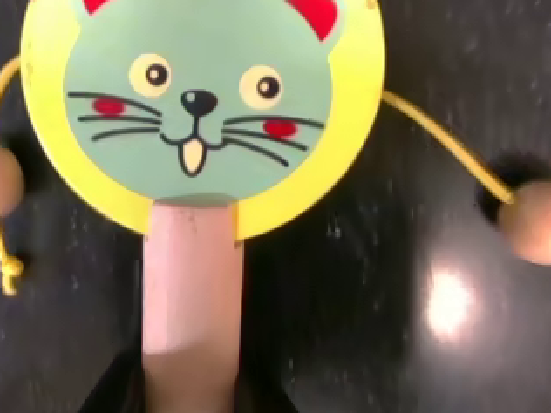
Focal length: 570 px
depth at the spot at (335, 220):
9.6 cm.
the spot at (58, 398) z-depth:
10.4 cm.
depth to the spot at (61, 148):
7.5 cm.
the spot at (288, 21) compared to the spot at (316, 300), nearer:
The spot at (288, 21).
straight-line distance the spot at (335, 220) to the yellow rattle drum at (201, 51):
3.8 cm.
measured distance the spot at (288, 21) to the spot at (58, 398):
7.9 cm.
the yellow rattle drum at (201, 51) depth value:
7.3 cm.
